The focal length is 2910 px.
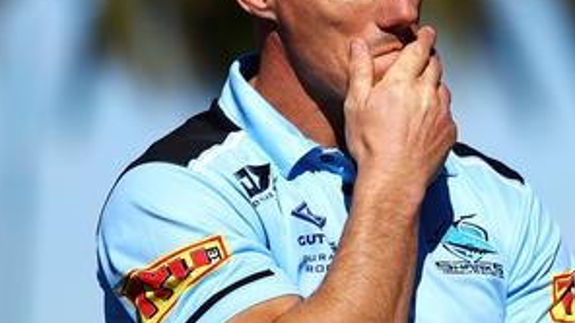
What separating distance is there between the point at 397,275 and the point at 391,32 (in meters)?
0.63

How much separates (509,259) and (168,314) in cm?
84

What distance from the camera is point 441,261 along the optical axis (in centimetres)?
613

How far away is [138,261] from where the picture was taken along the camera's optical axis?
5979 mm

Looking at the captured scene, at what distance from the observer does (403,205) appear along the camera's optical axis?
5.84 metres

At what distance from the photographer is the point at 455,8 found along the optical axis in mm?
30897

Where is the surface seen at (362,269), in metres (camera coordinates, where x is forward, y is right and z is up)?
(5.70, 0.15, -0.21)

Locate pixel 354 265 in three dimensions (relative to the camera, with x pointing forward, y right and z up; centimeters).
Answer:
(571, 13, -20)

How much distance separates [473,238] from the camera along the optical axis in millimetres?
6224

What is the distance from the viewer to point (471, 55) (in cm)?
3134

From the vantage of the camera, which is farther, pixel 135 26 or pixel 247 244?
pixel 135 26

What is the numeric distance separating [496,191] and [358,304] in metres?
0.86

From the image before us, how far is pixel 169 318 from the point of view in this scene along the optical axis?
5861mm

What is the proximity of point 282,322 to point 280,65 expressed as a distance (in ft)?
2.69

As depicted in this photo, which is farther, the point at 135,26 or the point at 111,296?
the point at 135,26

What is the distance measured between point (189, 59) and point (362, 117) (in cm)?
2503

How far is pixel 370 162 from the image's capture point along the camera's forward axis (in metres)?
5.92

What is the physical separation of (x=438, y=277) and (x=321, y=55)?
1.75 ft

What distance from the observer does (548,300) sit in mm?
6362

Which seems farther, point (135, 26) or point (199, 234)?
point (135, 26)

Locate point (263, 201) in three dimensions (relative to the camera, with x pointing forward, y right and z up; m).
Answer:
(6.11, -0.05, -0.08)
